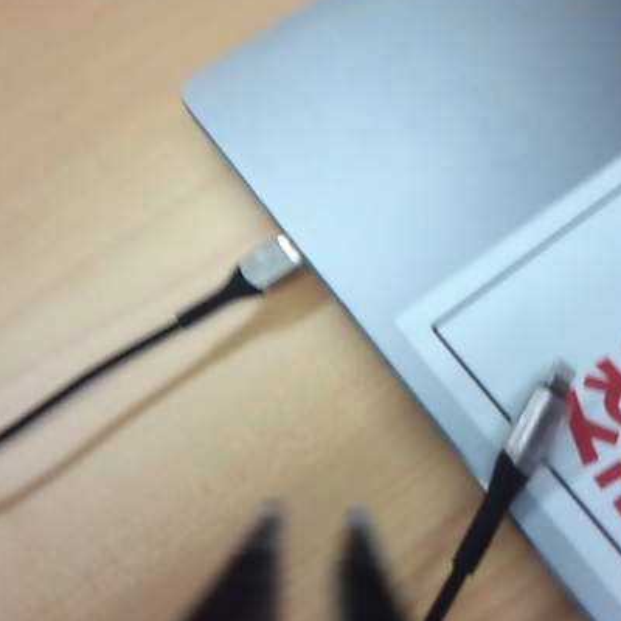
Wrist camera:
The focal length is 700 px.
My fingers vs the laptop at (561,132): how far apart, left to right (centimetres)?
6.2 centimetres right.

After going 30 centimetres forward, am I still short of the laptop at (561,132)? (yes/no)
No.

